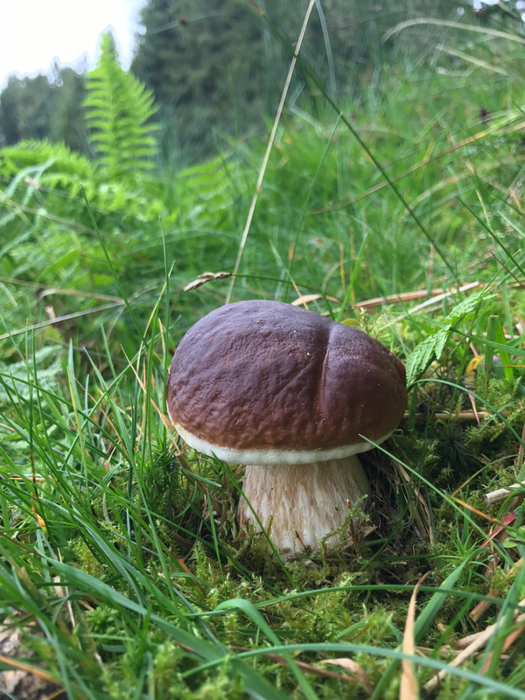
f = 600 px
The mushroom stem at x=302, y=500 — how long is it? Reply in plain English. Measured end to end, the mushroom stem at x=302, y=500 is approximately 65mm.
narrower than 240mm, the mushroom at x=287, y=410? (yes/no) yes
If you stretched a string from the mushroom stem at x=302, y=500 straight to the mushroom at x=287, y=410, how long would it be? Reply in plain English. Measured in 3D, the distance from the mushroom stem at x=302, y=500 to the mushroom at x=287, y=410 is 66mm.
